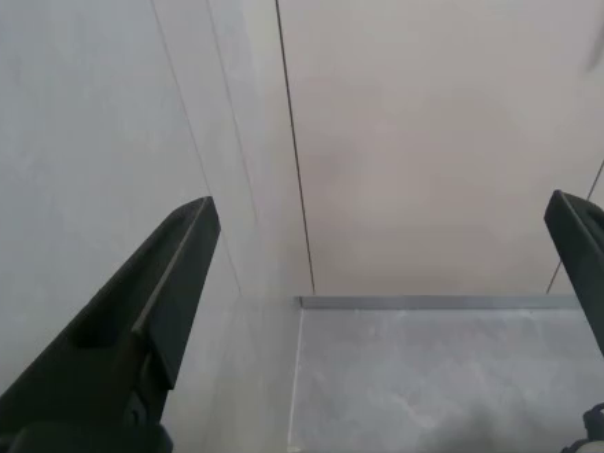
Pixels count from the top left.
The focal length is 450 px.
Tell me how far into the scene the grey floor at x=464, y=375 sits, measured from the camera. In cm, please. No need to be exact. 75 centimetres.
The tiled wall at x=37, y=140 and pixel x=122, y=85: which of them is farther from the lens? Pixel x=122, y=85.
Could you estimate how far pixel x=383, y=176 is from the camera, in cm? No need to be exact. 57 centimetres.
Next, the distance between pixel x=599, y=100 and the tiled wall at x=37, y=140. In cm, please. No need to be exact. 54 centimetres.
